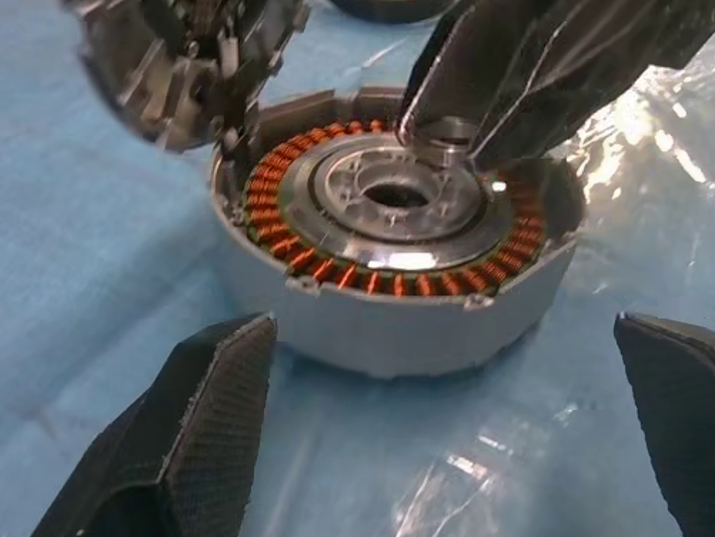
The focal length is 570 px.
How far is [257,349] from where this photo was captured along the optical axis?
0.318 ft

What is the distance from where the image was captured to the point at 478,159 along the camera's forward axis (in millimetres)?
117

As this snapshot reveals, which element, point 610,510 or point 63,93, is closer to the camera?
point 610,510

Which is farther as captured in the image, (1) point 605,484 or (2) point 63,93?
(2) point 63,93

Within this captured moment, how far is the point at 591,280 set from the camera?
165 millimetres

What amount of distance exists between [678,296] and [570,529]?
0.286ft

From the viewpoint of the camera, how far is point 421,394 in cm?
13.3

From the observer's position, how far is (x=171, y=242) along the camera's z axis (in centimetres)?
16.9

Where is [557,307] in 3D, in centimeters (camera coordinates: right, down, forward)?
(5.6, 1.1, 15.6)

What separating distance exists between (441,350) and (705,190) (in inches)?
5.87

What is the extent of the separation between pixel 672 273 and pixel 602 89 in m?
0.079

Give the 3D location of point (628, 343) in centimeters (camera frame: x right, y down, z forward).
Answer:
(4.6, 1.3, 9.2)

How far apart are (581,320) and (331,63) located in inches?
6.58

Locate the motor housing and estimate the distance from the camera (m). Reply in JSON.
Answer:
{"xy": [398, 259], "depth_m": 0.126}

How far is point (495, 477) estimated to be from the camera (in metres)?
0.119

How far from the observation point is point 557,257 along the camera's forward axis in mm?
120

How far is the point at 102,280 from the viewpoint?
0.156 m

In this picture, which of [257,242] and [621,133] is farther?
[621,133]
